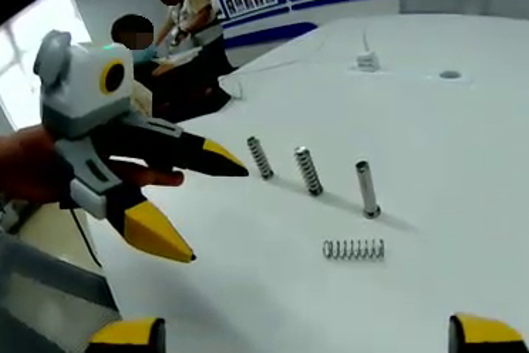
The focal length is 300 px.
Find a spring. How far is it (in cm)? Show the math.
Location: (370, 248)
Edge pixels: (323, 249), (384, 249)
Span in the image = 384 - 323 = 61 px
Physical span ≈ 5.4 cm
Depth = focal length * physical span / span in the image = 300 * 5.4 / 61 = 26.6 cm
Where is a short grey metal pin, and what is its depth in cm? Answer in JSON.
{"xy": [370, 208], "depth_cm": 27.2}
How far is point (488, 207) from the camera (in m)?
0.238
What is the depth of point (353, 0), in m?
2.199
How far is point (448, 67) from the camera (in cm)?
49.3
